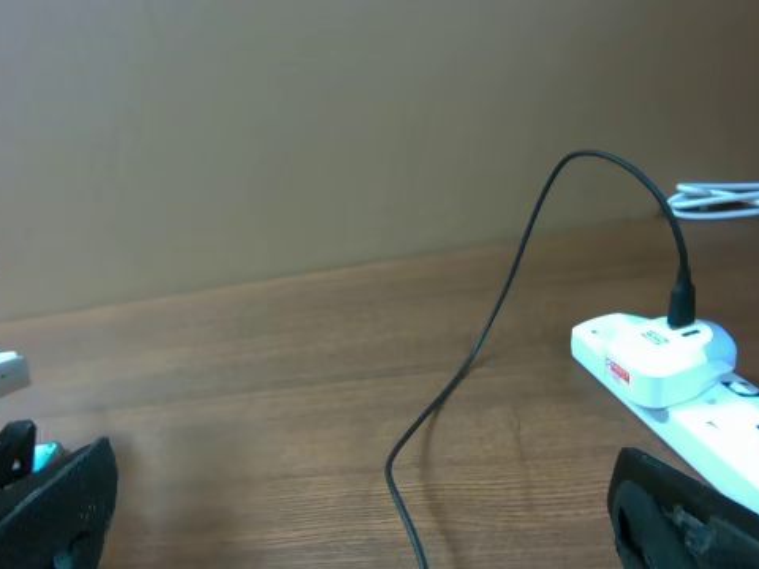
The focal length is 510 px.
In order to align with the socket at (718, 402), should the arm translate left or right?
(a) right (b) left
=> a
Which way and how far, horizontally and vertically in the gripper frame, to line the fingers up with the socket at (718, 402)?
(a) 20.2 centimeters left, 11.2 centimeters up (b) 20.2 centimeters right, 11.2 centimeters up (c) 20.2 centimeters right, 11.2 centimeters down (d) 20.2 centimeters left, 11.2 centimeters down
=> c
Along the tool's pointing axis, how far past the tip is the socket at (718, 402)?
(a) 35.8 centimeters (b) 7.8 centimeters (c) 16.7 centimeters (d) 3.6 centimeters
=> c
